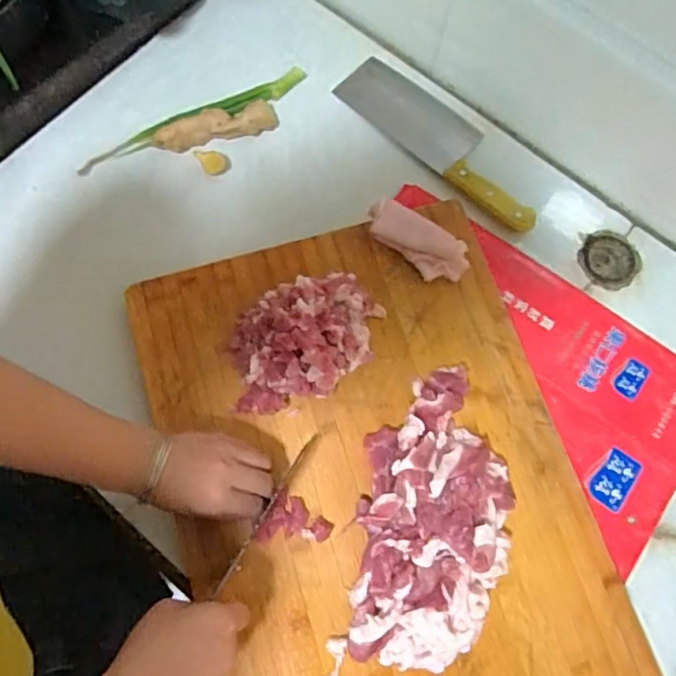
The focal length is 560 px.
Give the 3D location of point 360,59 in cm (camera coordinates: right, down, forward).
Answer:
(2.8, -34.6, 69.9)

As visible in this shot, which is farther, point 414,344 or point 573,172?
point 573,172

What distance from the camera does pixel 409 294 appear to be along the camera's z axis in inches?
22.99

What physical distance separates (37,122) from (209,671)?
1.983 ft

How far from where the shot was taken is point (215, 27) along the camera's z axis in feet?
2.32

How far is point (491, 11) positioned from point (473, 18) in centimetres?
2.6

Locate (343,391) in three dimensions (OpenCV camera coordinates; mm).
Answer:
(6, 52, 552)

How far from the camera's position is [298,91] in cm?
68.1

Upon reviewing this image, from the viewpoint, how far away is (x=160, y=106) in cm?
66.6

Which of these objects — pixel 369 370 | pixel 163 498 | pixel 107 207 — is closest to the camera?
pixel 163 498

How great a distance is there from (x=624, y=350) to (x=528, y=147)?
264 millimetres

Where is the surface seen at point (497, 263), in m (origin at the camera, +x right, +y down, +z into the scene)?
(0.175, -0.082, 0.618)

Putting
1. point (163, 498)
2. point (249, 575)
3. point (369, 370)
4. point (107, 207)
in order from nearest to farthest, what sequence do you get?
point (163, 498) < point (249, 575) < point (369, 370) < point (107, 207)

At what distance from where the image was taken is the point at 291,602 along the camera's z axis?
496 millimetres

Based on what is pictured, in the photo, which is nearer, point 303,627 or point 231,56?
point 303,627

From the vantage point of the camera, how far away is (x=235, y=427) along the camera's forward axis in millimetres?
541

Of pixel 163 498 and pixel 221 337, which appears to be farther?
pixel 221 337

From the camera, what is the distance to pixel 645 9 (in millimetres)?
493

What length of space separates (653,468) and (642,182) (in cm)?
30.8

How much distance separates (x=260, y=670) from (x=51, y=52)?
65.0cm

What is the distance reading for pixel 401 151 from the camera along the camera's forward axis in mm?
661

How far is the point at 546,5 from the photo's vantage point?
542 mm

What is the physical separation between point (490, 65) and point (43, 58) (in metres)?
0.49
